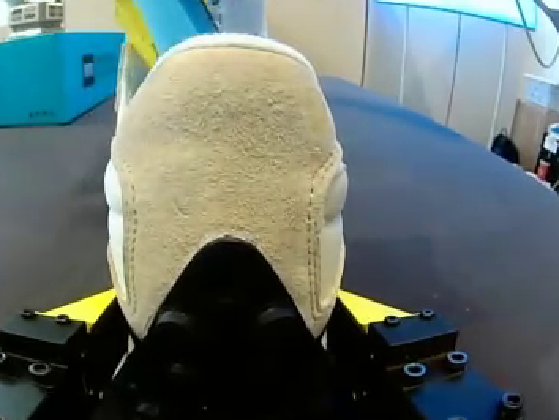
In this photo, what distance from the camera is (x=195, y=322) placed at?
0.072 m

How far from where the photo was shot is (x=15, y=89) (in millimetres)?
359

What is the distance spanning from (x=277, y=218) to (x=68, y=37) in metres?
0.484

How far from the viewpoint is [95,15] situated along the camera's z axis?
2009 millimetres

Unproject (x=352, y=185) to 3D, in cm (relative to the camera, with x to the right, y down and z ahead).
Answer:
(6.6, -2.1, 29.5)

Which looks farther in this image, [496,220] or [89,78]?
[89,78]

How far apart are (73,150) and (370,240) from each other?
31.9cm

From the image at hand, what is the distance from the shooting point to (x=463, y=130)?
243.2cm

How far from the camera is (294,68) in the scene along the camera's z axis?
7.5 centimetres

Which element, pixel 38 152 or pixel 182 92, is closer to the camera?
pixel 182 92

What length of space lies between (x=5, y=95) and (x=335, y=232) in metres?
0.536

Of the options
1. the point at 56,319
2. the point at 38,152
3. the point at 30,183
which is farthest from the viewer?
the point at 38,152

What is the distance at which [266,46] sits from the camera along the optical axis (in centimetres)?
7.2

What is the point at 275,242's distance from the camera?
8.1cm

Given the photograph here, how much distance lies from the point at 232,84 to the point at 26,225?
0.683 ft

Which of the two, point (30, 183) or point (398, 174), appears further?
point (398, 174)

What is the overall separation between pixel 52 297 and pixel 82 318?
0.289 ft

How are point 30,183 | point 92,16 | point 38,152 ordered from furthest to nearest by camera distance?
point 92,16, point 38,152, point 30,183

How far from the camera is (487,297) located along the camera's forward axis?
6.64 inches

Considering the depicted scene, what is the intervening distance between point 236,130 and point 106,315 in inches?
2.51

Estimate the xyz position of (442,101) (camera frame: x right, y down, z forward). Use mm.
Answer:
(1319, -795, 2316)

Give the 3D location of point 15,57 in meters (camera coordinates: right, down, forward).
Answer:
(-0.382, -0.214, 0.334)

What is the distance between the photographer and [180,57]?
0.069 metres
